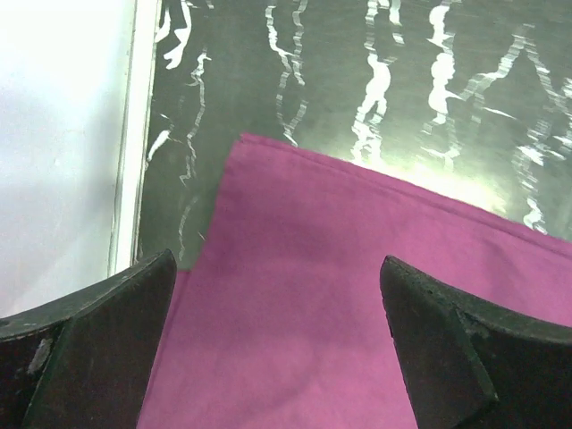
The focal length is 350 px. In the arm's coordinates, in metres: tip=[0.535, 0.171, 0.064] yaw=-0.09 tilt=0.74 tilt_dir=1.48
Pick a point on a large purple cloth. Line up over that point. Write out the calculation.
Large purple cloth: pixel (277, 340)
Going straight down, the gripper lands at: (276, 240)
Gap right in the picture ≈ 0.001 m
Gap up in the picture ≈ -0.060 m
Picture right, in the arm's axes = (cos(yaw), sin(yaw)) = (cos(-0.09), sin(-0.09)) = (0.996, -0.090)
Picture up, in the arm's axes = (-sin(yaw), cos(yaw)) = (0.090, 0.996)
Move = gap right * picture right + gap up * picture up = 0.001 * (0.996, -0.090) + (-0.060) * (0.090, 0.996) = (-0.004, -0.060) m
Goal = tip + move = (0.535, 0.171) + (-0.004, -0.060) = (0.531, 0.111) m
Length of the move = sqrt((-0.004)^2 + (-0.060)^2) = 0.060 m
Lined up before the move (within 0.02 m)? 0.060 >= 0.02, so no
